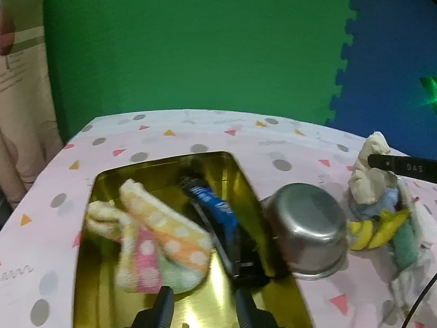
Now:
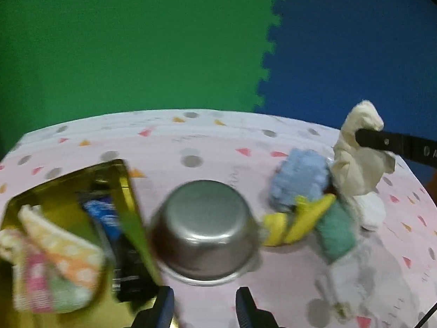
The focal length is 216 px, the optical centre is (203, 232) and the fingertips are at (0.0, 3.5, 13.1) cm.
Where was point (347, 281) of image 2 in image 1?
[413, 286]
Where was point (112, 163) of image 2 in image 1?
[218, 154]
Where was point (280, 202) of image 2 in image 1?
[363, 212]
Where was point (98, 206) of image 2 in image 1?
[207, 193]
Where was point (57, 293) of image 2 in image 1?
[165, 273]
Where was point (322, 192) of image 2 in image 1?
[394, 207]
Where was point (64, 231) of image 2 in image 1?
[173, 211]
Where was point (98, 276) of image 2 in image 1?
[207, 260]
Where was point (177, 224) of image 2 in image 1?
[290, 219]
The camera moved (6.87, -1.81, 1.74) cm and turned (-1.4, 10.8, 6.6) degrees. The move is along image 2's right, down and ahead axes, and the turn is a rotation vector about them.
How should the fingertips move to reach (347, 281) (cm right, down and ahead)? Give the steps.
Match in image 1: (413, 286)
Lens distortion: too large to triangulate
Depth ≈ 17.8 cm
Right of the camera ≈ 14.5 cm
Down from the camera ≈ 4.9 cm
Offset = (right, down, depth) - fingertips = (14.5, 4.9, 17.8) - (0.0, 3.5, 13.1) = (14.5, 1.4, 4.7) cm
Between the fingers? no
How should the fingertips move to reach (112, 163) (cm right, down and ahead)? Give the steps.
Match in image 1: (218, 154)
Lens distortion: too large to triangulate
Depth ≈ 23.7 cm
Right of the camera ≈ -11.1 cm
Down from the camera ≈ -8.5 cm
Offset = (right, down, depth) - fingertips = (-11.1, -8.5, 23.7) - (0.0, 3.5, 13.1) = (-11.1, -12.0, 10.6) cm
Between the fingers? no
